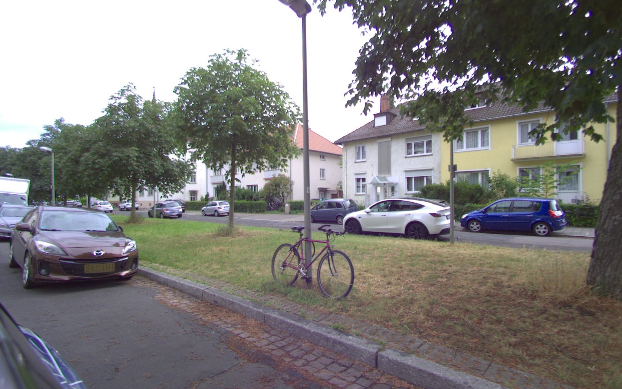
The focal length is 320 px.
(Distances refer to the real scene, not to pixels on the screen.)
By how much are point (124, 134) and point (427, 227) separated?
15631mm

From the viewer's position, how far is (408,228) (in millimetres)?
12411

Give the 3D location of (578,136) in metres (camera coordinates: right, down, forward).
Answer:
(18.43, -3.74, 21.90)

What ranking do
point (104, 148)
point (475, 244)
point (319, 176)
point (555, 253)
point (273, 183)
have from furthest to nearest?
point (319, 176) → point (273, 183) → point (104, 148) → point (475, 244) → point (555, 253)

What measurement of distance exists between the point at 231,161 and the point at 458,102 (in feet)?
26.2

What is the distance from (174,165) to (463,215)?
1584 cm

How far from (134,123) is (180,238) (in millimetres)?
10606

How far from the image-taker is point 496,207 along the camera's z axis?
49.4ft

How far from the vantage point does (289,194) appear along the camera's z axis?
36.2 m

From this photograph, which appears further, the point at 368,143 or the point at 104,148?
the point at 368,143

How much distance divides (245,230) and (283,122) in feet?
13.7

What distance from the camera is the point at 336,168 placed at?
4159cm

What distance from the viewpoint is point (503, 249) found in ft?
24.2

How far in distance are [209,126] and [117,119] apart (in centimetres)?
751

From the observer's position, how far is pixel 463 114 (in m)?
7.40

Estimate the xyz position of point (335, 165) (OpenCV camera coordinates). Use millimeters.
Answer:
(3812, -3478, 41591)

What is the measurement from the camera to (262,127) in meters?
11.3

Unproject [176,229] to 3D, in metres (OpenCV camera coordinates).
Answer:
(-5.01, 1.34, 12.47)

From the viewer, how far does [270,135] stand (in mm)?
12100

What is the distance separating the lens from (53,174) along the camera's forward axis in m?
25.7

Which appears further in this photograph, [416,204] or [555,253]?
[416,204]

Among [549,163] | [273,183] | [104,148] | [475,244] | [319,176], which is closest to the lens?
[475,244]

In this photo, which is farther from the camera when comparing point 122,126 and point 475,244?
point 122,126
